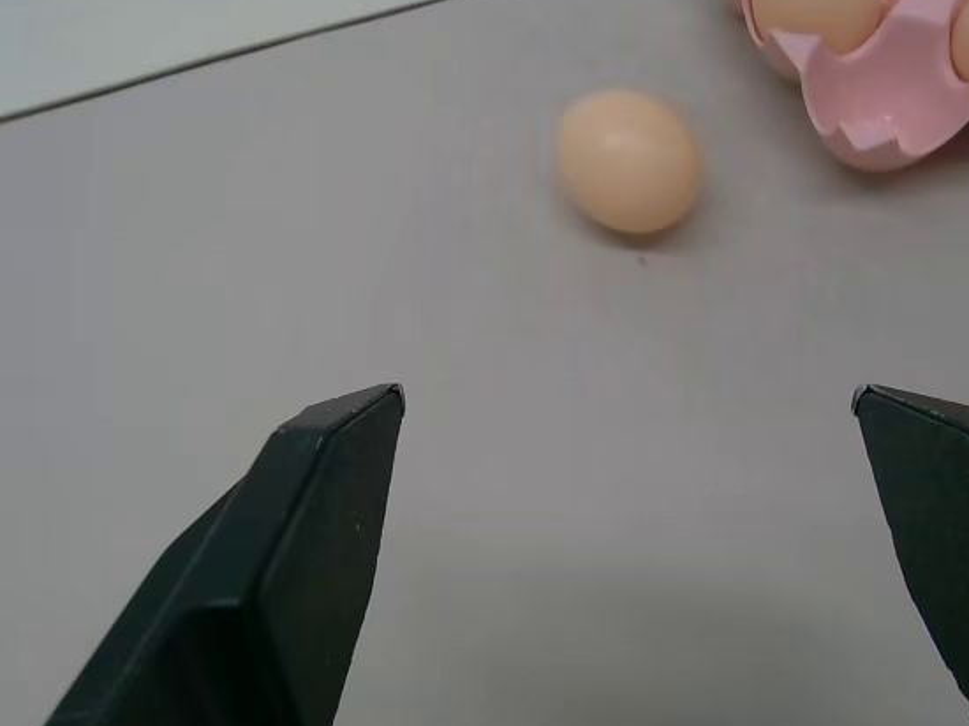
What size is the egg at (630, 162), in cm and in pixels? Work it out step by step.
Real size ≈ 4.2 cm
Endpoints: (555, 162), (703, 162)
Size in the image = 703 - 555 = 148 px
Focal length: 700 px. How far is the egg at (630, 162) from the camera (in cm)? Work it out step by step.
Distance = focal length × real size / size in the image = 700 × 4.2 / 148 = 19.9 cm
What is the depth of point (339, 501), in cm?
7.5
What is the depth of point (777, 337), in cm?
18.7
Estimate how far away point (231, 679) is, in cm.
6.1
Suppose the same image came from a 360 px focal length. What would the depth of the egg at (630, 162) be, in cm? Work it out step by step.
Distance = focal length × real size / size in the image = 360 × 4.2 / 148 = 10.2 cm
